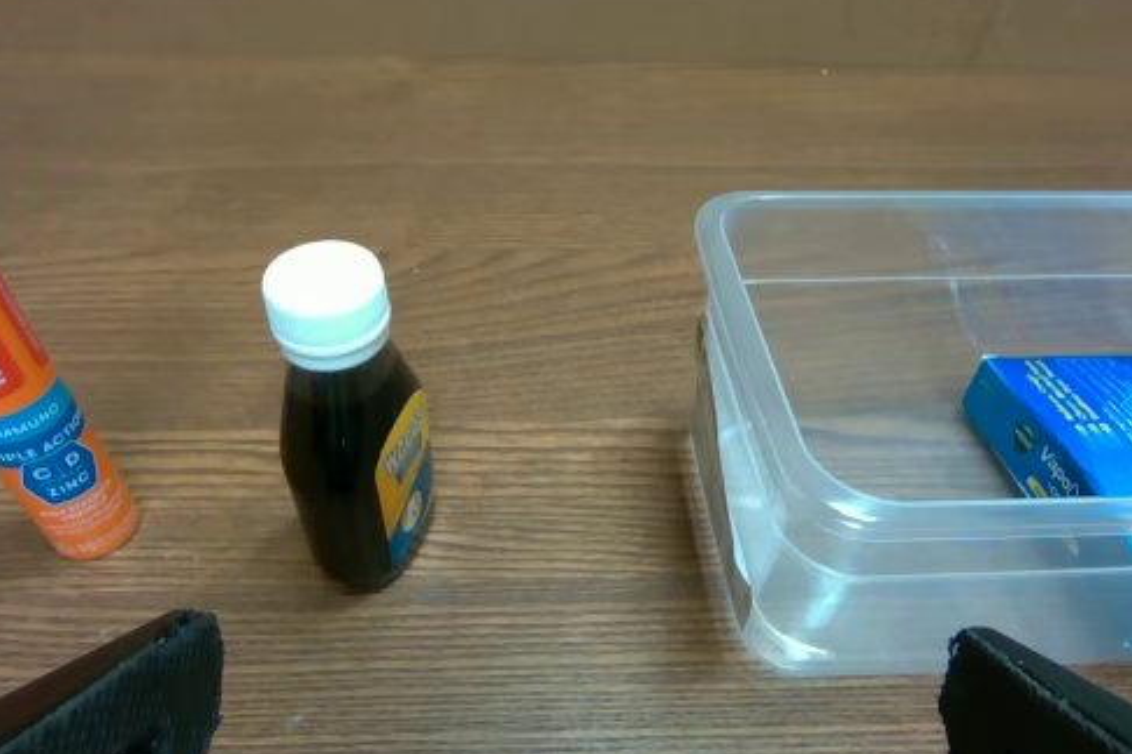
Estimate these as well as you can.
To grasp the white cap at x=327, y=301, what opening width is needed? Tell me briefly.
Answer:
About 27 mm, judging by the image.
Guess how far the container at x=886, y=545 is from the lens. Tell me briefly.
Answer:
That's 178 mm.
